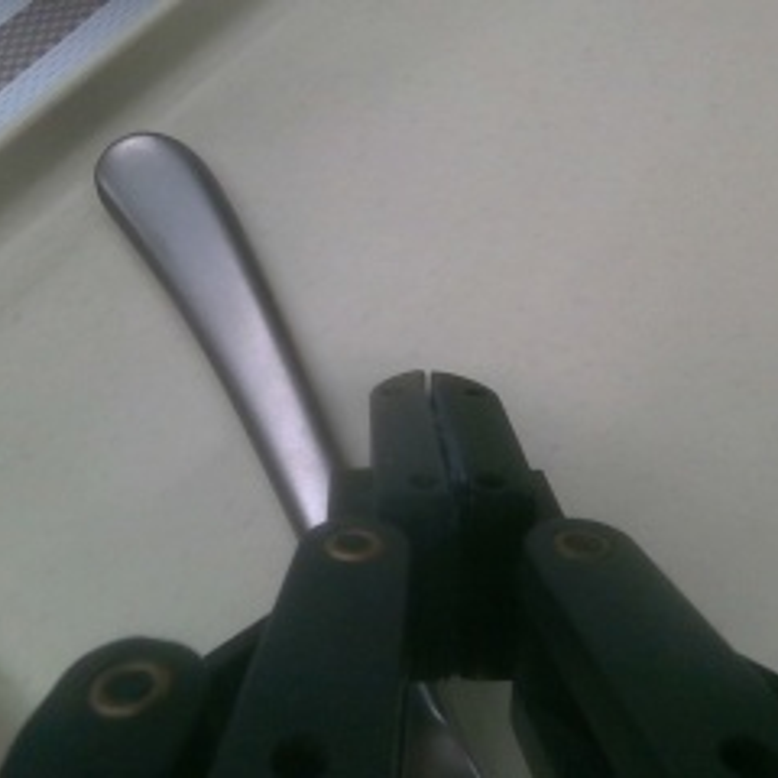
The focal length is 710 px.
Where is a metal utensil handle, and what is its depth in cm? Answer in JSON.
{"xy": [209, 277], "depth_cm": 11.9}
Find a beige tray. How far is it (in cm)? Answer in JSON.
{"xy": [727, 244], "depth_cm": 12.3}
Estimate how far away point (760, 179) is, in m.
0.126
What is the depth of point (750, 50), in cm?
13.2
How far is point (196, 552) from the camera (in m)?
0.112
